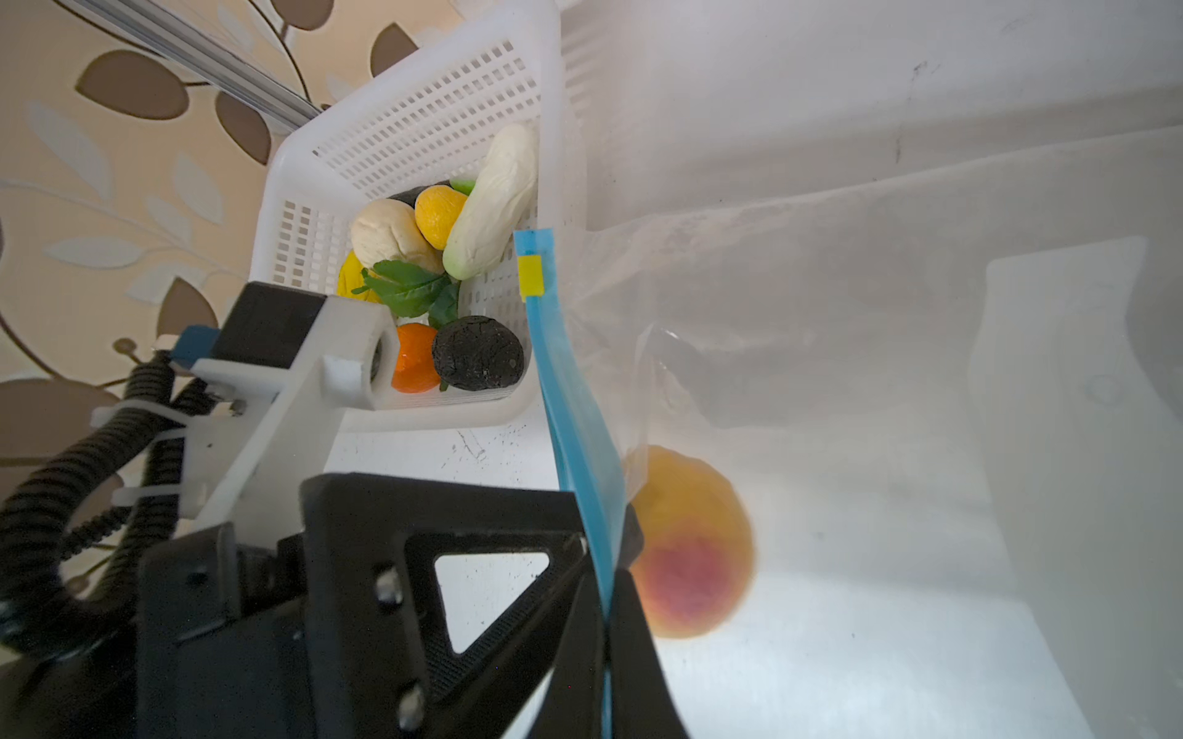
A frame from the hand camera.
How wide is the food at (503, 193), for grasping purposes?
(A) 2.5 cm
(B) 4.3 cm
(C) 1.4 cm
(B) 4.3 cm

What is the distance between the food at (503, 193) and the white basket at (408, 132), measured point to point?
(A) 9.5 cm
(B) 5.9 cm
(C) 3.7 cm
(A) 9.5 cm

